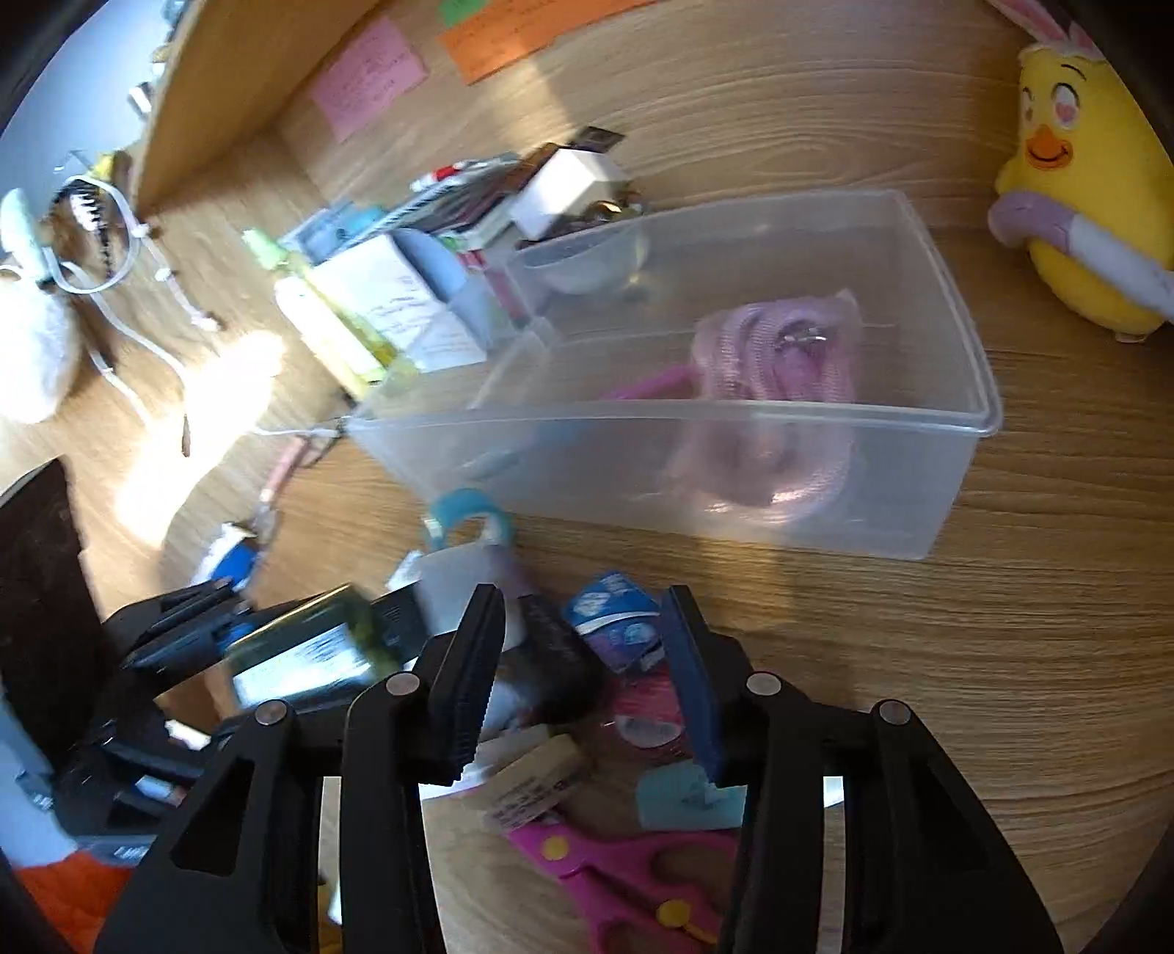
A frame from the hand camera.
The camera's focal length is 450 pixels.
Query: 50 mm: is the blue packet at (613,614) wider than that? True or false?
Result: False
